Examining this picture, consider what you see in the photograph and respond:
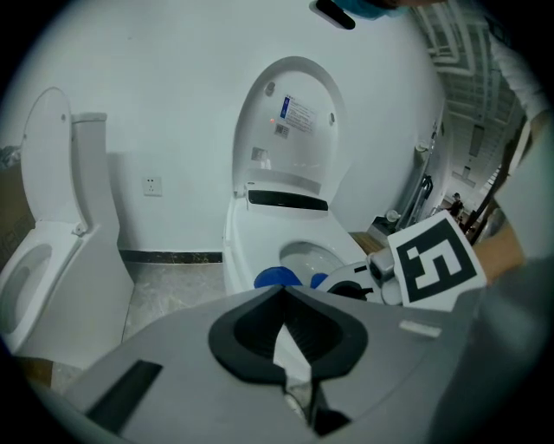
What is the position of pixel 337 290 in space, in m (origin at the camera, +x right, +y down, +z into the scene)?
(0.075, 0.087, 0.146)

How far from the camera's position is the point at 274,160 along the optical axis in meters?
0.409

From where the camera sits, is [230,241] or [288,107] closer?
[230,241]

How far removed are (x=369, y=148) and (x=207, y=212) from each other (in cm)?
100.2

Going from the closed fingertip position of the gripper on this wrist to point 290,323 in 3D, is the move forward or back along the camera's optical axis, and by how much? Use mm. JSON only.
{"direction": "back", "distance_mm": 19}

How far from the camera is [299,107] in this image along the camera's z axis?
37.3 centimetres

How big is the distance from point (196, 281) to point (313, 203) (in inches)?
27.05

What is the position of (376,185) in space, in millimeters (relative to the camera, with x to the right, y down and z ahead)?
(785, -288, 885)

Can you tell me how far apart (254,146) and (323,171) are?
0.959 ft

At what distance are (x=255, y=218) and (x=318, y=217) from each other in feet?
0.762

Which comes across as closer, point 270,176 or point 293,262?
point 270,176

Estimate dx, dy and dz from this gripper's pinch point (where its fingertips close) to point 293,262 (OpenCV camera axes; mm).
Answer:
(52, 111, 396)

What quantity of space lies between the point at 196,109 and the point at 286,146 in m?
0.355

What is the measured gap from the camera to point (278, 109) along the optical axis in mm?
350

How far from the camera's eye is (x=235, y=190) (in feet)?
1.207

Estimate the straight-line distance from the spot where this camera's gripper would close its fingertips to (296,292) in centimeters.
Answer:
1.9

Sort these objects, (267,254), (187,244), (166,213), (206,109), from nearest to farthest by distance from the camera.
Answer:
(267,254), (206,109), (166,213), (187,244)

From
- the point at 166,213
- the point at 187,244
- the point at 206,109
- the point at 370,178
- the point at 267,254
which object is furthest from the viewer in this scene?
the point at 370,178

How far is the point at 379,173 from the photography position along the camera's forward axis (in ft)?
2.727

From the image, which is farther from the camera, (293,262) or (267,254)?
(293,262)

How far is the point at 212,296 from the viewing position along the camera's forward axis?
0.554 metres

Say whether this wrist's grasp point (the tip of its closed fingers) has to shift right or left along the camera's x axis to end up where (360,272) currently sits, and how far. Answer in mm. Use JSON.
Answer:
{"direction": "right", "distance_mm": 93}

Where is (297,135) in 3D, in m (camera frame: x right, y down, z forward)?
(0.068, -0.299, 0.408)

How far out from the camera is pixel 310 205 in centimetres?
43.4

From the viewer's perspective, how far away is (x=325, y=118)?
0.420 meters

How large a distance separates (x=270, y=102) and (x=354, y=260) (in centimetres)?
55.3

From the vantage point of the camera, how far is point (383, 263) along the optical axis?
9.9 centimetres
